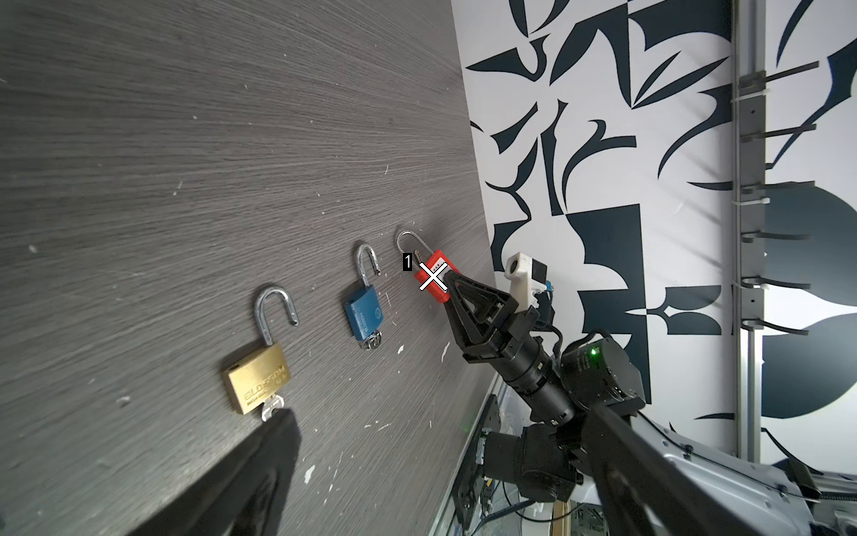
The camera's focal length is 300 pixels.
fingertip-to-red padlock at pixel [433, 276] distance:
25.0 cm.
